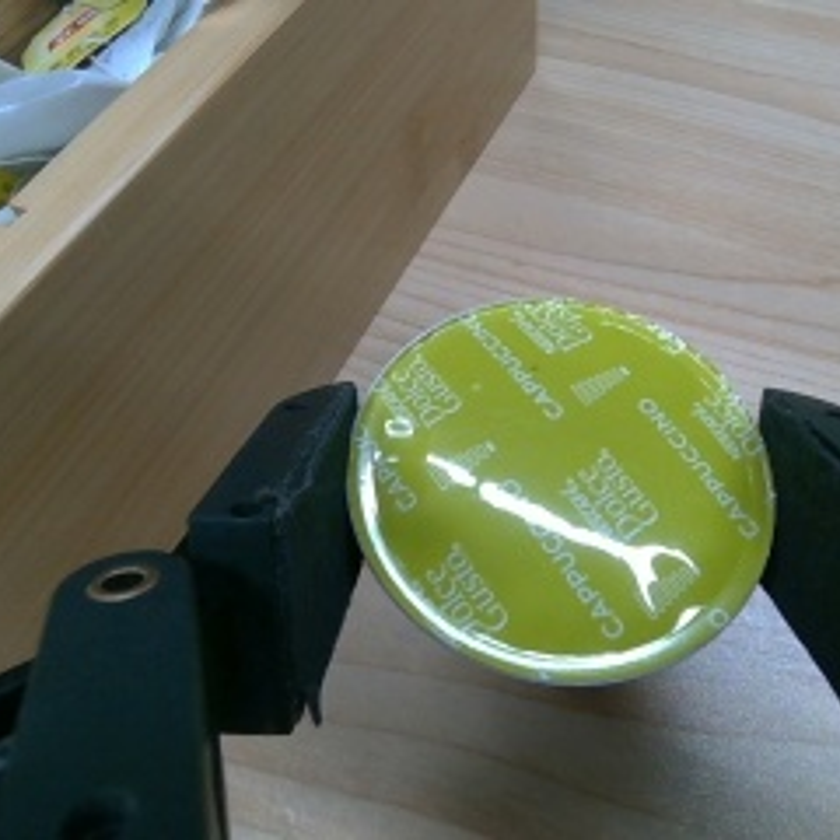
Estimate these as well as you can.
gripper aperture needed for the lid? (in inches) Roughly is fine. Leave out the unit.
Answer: 2
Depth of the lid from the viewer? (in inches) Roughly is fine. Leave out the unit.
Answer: 3
